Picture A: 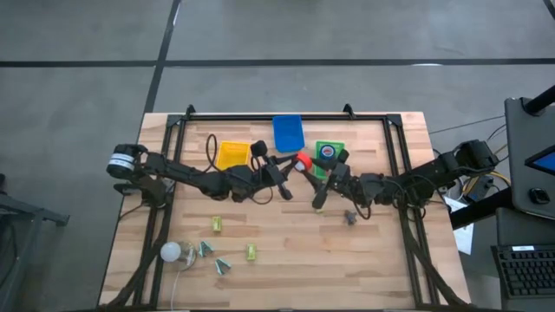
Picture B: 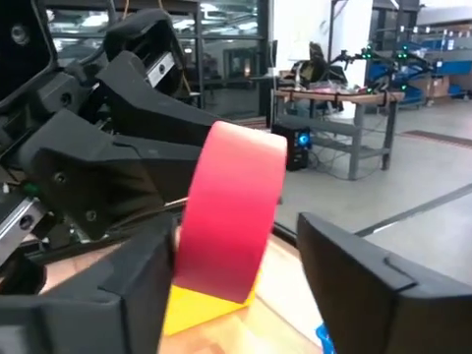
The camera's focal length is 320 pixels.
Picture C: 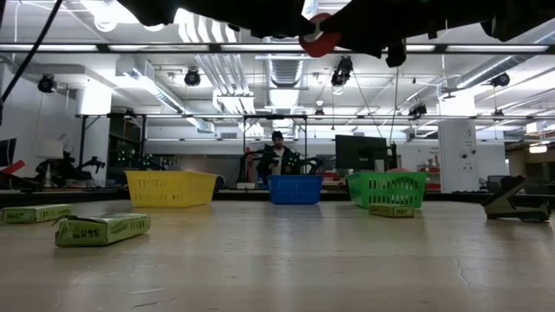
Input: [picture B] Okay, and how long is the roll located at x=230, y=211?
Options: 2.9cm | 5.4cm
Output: 5.4cm
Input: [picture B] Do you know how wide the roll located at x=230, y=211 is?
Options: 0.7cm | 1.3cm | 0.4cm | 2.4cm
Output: 2.4cm
